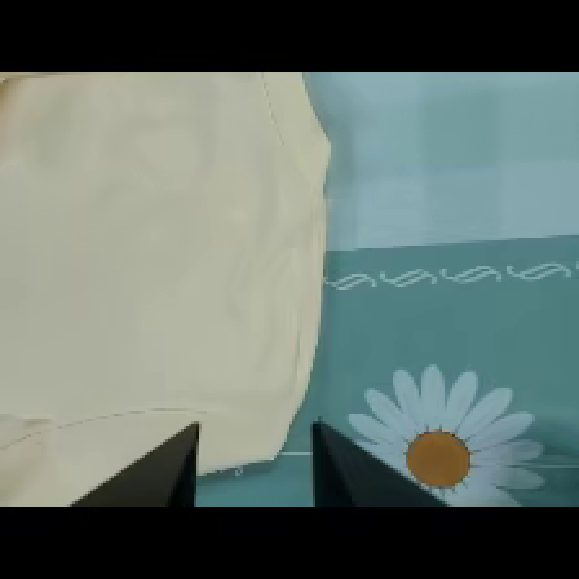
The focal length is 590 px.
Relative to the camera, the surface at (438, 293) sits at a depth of 35.3 cm.
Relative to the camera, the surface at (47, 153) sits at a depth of 40.8 cm.
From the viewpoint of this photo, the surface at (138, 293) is 41.1 cm away.
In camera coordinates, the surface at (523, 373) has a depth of 34.9 cm.
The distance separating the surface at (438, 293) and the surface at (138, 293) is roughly 19.8 cm.
